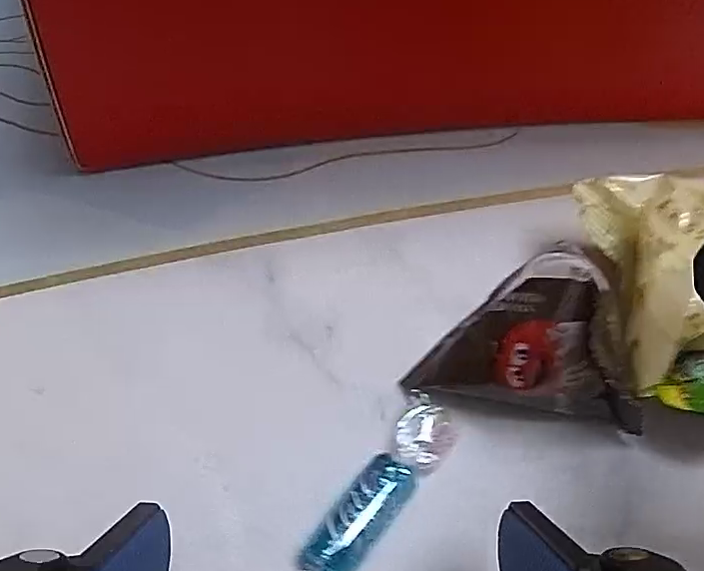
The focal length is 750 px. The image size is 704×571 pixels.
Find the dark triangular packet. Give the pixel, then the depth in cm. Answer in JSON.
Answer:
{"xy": [530, 353], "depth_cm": 18.2}

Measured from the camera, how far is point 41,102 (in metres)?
0.233

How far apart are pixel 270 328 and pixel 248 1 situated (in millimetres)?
89

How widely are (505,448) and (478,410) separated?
1.3 centimetres

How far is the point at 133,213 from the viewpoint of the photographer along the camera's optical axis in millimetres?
218

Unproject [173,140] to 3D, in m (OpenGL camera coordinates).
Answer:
(-0.053, 0.044, -0.216)

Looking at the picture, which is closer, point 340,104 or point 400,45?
point 400,45

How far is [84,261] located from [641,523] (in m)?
0.178

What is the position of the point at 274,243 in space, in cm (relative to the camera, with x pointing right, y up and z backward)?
(-2.3, 1.3, -21.9)

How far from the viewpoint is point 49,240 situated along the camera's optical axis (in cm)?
21.1

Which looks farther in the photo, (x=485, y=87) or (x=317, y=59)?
(x=485, y=87)

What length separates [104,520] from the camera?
0.584ft

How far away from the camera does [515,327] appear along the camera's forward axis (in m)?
0.183

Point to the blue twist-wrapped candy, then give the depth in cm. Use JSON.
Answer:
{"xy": [357, 525], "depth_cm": 18.3}

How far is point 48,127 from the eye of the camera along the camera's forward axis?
22.9cm

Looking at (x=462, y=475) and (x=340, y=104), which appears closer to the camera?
(x=462, y=475)

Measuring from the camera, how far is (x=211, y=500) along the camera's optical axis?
184 mm

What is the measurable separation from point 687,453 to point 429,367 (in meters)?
0.085

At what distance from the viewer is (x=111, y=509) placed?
0.180 meters
